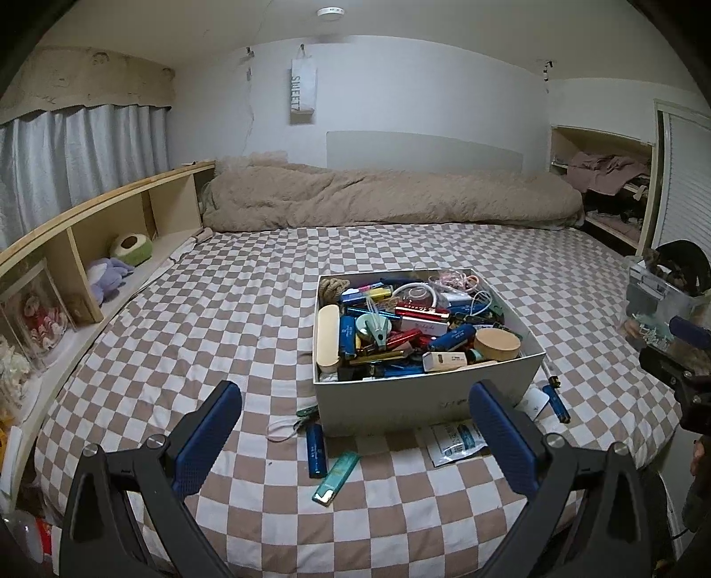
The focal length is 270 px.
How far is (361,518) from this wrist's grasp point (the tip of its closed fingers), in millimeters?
220

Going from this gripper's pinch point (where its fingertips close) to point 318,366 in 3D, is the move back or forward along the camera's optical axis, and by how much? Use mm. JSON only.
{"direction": "forward", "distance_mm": 204}

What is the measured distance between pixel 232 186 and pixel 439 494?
120.1 cm

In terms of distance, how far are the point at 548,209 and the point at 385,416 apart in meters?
1.31

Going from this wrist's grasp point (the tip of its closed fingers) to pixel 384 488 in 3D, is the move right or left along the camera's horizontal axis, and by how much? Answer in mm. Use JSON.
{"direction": "right", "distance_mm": 37}

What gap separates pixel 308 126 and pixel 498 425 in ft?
4.67

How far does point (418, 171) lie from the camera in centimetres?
117.3

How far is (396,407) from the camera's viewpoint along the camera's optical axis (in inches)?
12.17

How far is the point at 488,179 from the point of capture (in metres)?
1.11

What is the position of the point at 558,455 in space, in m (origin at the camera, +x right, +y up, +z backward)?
(0.061, -0.044, -0.054)

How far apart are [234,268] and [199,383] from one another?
44.9 cm

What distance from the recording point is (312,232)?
102.2 centimetres

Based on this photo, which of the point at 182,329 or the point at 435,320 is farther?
the point at 182,329

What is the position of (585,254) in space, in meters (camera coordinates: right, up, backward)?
(1.023, 0.222, -0.861)

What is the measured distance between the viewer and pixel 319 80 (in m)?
1.00

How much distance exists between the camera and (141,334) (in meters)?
0.47

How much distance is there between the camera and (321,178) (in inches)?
43.17

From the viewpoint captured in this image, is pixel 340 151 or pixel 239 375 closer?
pixel 239 375

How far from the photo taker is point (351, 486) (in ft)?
0.88

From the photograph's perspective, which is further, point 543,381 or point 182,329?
point 182,329

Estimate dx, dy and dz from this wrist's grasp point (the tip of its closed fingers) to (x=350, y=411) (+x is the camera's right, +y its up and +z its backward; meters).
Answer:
(-0.002, -0.091, -0.176)

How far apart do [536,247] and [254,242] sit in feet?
3.60

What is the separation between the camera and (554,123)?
1.08 m

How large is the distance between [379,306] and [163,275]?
2.257ft

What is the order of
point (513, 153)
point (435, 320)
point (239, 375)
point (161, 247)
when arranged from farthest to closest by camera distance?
point (513, 153), point (161, 247), point (239, 375), point (435, 320)

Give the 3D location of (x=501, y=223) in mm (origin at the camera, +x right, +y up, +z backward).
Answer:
(694, 377, -1096)

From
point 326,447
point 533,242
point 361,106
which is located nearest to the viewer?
point 326,447
